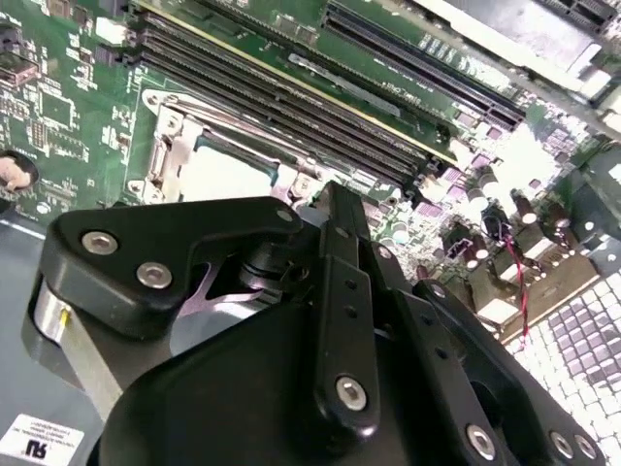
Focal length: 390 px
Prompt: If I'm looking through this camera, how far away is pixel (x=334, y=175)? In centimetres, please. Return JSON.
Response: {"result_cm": 19.2}

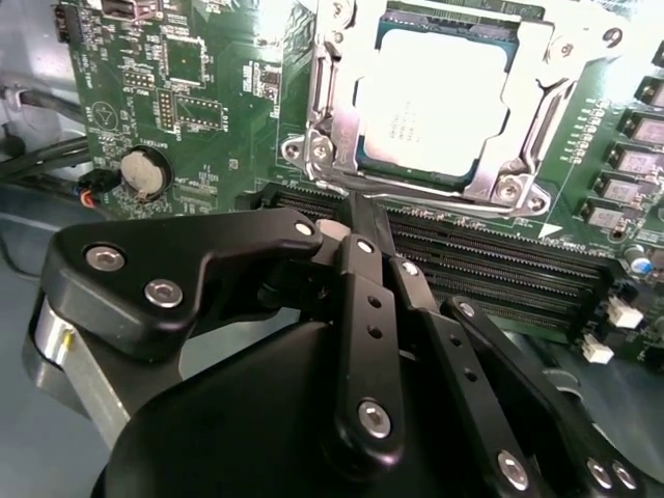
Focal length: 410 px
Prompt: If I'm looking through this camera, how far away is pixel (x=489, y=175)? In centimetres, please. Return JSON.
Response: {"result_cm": 14.5}

